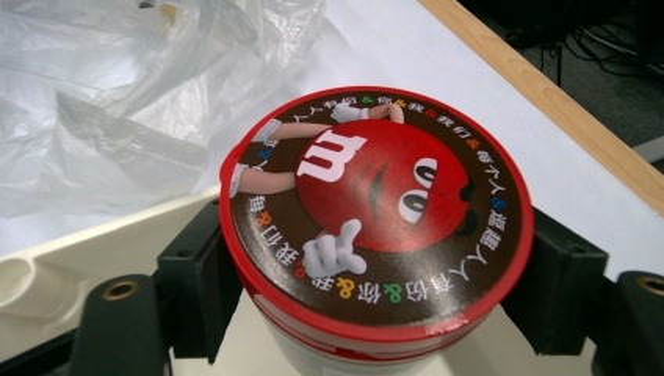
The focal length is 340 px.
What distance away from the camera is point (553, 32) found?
1377 mm

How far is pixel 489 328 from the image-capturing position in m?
0.174

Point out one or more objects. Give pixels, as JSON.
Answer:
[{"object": "round red-lidded candy tub", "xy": [376, 212]}]

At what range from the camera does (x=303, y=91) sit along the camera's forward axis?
0.279 meters

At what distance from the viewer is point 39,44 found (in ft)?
0.958

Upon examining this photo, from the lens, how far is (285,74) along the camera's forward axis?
0.908 feet

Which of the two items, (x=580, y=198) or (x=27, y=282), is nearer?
(x=27, y=282)

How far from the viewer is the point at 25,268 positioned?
4.63 inches

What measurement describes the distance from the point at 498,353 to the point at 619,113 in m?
1.468

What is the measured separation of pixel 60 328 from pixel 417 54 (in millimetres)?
315

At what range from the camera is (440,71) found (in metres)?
0.303

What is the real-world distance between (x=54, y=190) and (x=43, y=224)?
1.01 inches

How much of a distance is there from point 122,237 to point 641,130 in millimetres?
1586

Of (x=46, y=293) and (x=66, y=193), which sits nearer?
(x=46, y=293)

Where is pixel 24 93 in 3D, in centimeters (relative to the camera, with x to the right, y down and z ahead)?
(-24.5, -7.5, 27.0)

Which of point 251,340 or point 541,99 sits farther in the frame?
point 541,99

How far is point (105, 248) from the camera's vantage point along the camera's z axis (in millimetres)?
131

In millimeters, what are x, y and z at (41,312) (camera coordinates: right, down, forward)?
(-103, 44, 120)
